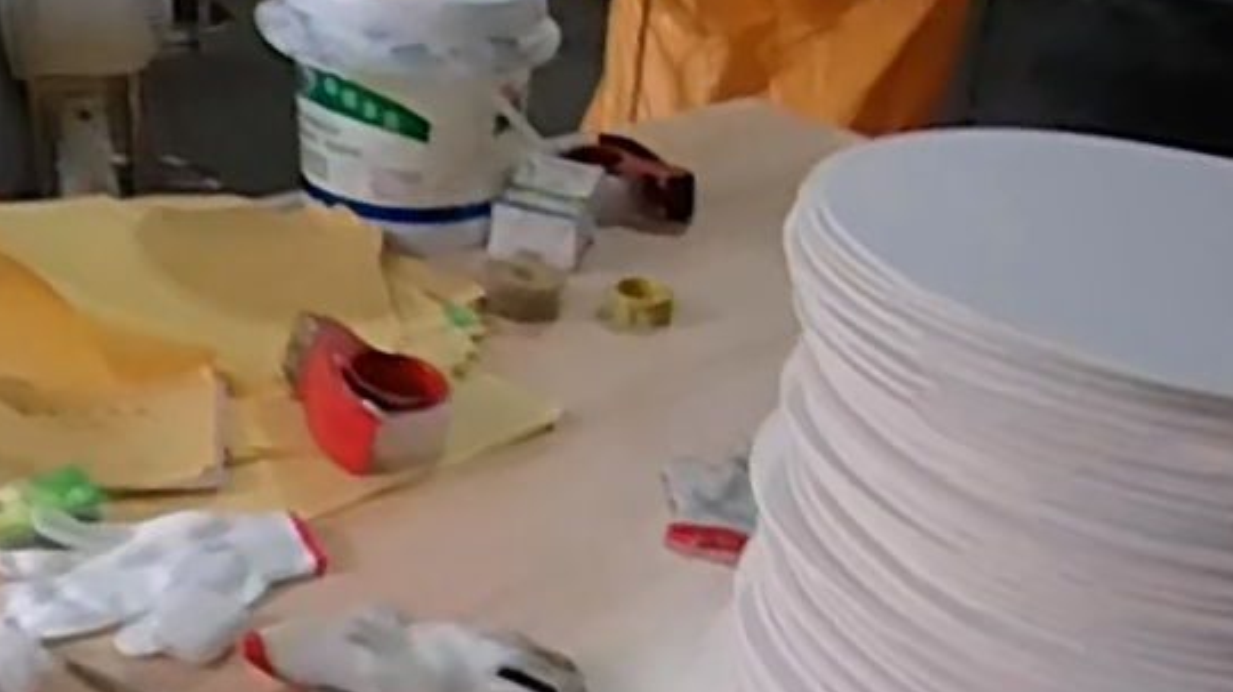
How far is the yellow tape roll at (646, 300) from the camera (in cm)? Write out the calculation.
Edges: (610, 306), (674, 306)
Real span ≈ 6.0 cm
Apparent span = 674 − 610 = 64 px
Focal length ≈ 1500 px
Depth = focal length × real span ÷ apparent span = 1500 × 6.0 ÷ 64 = 140.6 cm
